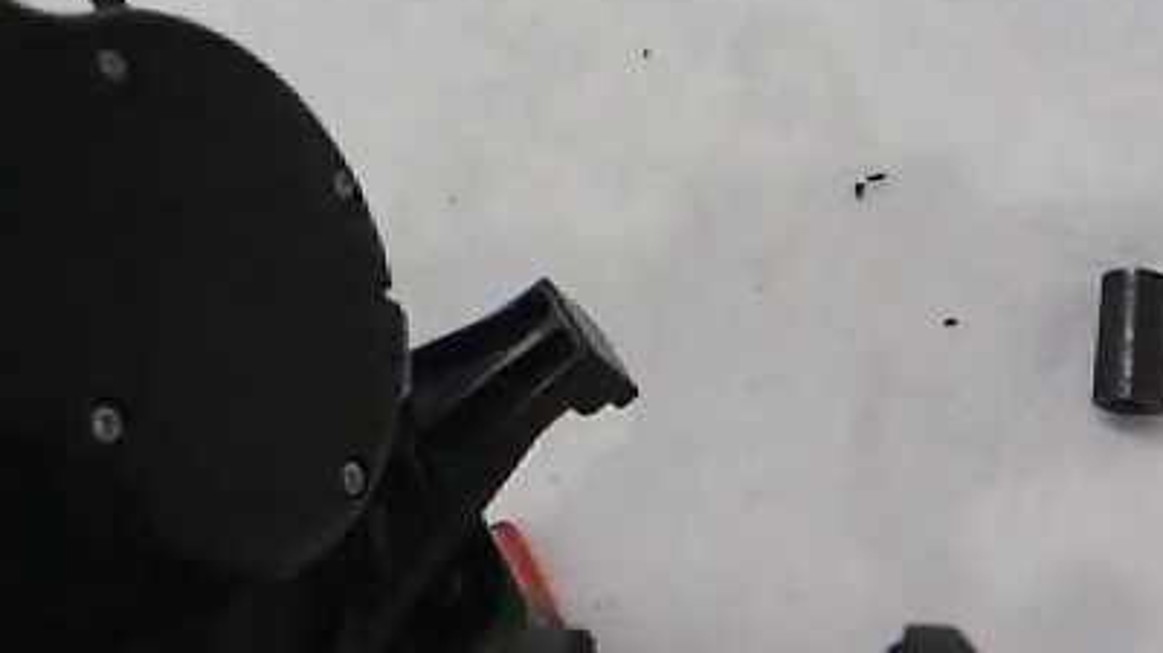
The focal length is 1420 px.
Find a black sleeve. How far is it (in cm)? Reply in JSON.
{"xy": [1129, 343], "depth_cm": 33.6}
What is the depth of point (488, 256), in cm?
38.9
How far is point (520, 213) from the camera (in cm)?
39.1
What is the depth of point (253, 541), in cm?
14.9
